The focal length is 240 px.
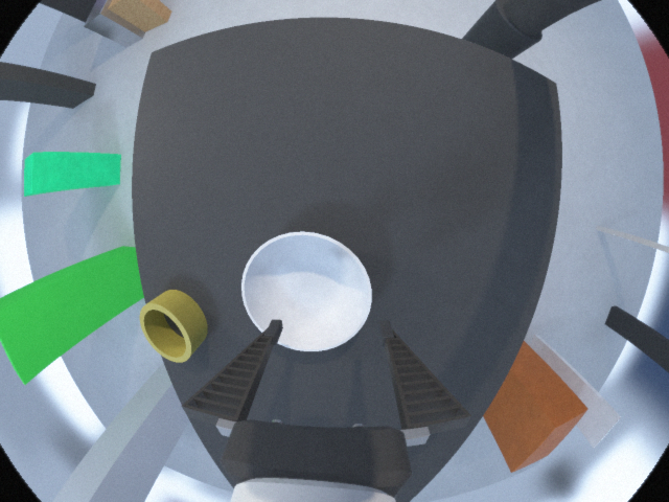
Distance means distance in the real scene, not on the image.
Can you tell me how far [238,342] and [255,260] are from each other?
14.9cm

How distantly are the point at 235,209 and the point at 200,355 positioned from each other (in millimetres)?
241

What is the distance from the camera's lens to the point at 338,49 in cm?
20.6

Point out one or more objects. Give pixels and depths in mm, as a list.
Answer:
- bowl (307, 291): 274 mm

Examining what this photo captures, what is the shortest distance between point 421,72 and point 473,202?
164mm

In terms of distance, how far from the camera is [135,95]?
97.5cm

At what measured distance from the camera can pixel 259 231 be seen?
0.262 m

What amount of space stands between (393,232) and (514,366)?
53.02 inches

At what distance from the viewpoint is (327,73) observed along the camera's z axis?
21.5 cm

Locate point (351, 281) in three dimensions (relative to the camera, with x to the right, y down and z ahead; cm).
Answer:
(1.9, 3.3, 25.7)

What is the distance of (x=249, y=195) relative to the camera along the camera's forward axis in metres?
0.252

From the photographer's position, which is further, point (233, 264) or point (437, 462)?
point (437, 462)

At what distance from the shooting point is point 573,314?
4.172 ft

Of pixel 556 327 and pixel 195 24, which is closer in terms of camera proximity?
pixel 195 24

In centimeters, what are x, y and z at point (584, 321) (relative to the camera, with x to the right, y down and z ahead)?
(234.7, 66.2, 129.3)

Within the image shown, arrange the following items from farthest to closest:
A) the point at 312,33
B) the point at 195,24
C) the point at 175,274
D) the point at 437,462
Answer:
1. the point at 195,24
2. the point at 437,462
3. the point at 175,274
4. the point at 312,33

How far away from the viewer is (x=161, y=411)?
3.339ft

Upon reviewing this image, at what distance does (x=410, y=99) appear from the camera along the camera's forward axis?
0.220 metres
